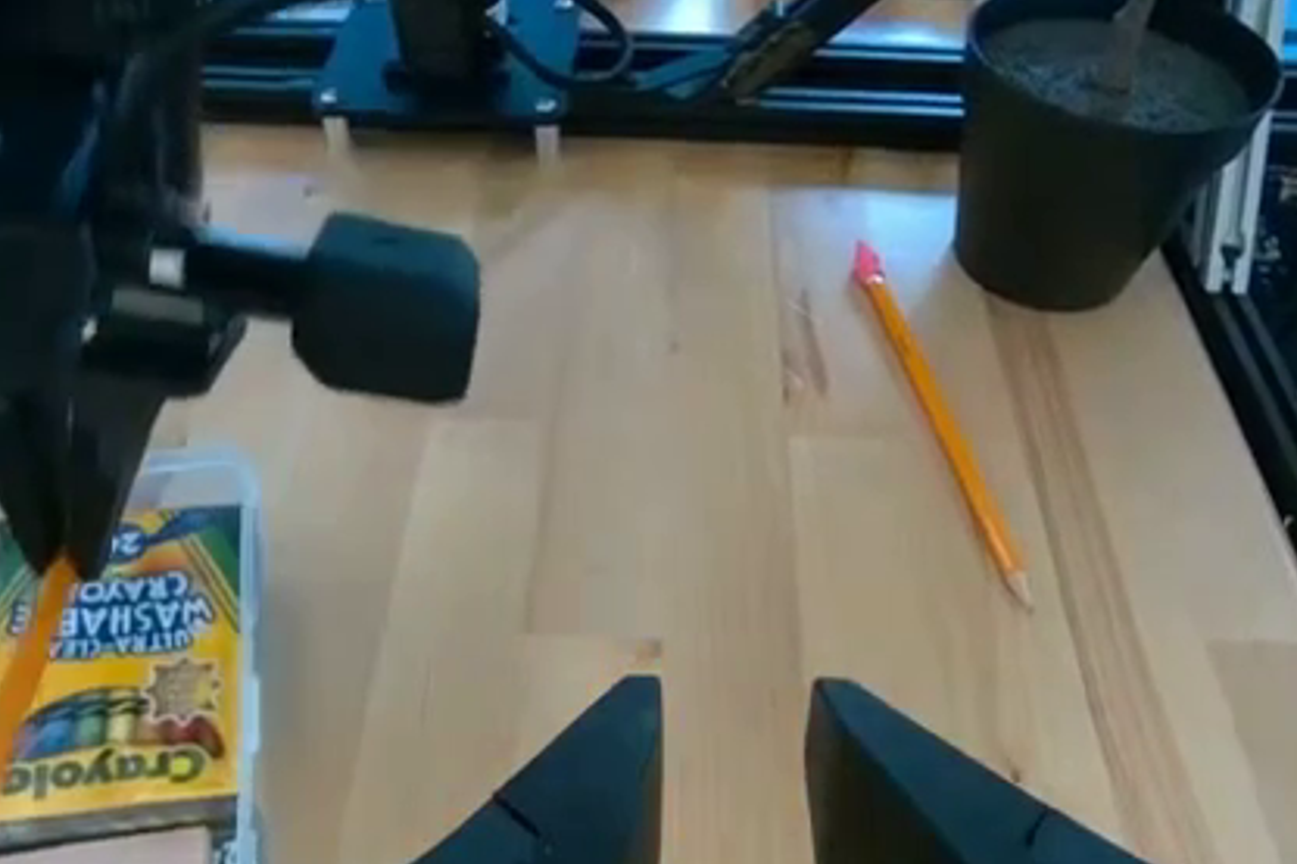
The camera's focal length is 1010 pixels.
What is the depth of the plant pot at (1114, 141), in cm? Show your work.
Physical size ≈ 10.2 cm
Edge pixels: (961, 140), (1235, 155)
Size in pixels = √((1235 - 961)² + (155 - 140)²) = 274 px
Depth = focal length × physical size / size in pixels = 1010 × 10.2 / 274 = 37.6 cm
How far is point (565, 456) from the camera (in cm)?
39.1
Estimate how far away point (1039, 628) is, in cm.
34.8
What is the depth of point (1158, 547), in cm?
37.2
